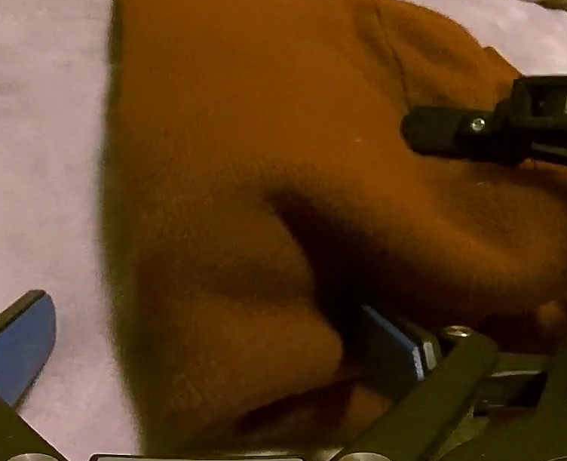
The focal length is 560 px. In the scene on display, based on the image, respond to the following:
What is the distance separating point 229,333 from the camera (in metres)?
0.124

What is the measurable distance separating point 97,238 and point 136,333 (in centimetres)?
3.7

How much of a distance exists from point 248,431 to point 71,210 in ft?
0.317

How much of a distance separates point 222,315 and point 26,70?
0.156 m

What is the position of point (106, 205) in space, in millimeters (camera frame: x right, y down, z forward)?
(-61, -8, 188)

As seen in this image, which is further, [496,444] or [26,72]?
[26,72]

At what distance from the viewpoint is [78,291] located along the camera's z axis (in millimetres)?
163

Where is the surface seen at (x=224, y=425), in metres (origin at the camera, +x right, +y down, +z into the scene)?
(-0.013, 0.045, 0.125)

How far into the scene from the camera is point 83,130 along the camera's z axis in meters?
0.206

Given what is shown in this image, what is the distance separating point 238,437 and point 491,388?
2.58 inches

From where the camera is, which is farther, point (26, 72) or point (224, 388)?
point (26, 72)

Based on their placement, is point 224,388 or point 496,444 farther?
point 224,388

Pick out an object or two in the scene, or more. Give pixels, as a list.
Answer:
- rust-brown knit garment [272, 137]

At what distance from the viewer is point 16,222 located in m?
0.168

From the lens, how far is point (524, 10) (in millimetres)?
554

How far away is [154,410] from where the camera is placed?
14.9 centimetres

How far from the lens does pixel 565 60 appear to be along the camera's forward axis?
0.499m

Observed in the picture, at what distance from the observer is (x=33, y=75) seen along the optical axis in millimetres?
216
